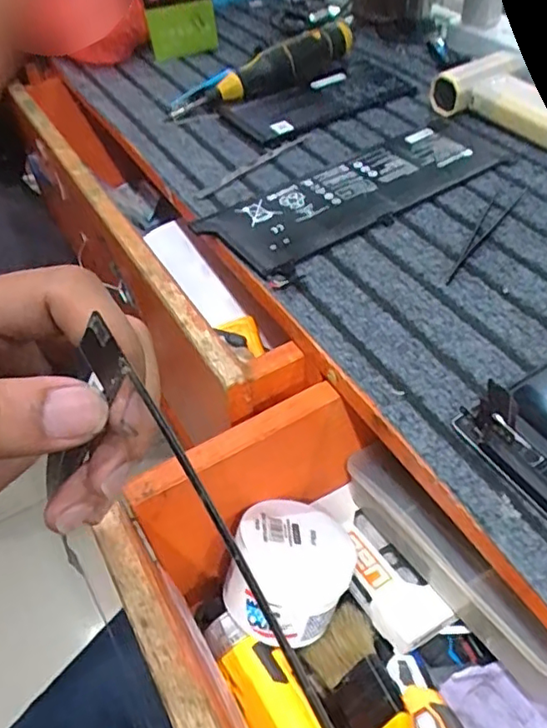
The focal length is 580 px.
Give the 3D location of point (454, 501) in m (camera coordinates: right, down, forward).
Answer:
(0.091, 0.069, 0.291)

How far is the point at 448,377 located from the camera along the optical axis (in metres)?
0.339

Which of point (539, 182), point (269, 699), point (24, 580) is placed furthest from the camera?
point (24, 580)

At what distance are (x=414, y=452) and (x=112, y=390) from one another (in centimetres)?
19.8

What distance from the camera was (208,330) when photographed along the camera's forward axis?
1.233ft

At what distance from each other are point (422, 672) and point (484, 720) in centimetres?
4.3

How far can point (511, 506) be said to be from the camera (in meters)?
0.283

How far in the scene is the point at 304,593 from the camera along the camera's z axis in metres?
0.353

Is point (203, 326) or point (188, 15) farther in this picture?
point (188, 15)

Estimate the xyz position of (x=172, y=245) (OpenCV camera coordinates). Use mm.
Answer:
(-100, -117, 573)

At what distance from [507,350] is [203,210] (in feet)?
0.845

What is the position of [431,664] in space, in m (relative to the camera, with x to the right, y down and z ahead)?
(0.102, 0.195, 0.377)

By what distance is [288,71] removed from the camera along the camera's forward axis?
0.602m

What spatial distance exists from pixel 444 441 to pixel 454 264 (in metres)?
0.150

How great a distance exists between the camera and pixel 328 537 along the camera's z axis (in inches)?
14.97

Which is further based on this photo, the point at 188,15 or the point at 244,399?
the point at 188,15

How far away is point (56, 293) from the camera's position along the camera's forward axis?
16.3 centimetres

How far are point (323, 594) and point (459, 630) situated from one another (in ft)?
0.336

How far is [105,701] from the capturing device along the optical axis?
1.357 ft

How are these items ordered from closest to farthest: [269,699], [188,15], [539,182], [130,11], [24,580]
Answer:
[269,699] → [539,182] → [188,15] → [130,11] → [24,580]

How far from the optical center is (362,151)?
514 mm

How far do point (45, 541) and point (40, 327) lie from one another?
1.052 m

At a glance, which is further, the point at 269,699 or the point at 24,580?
the point at 24,580
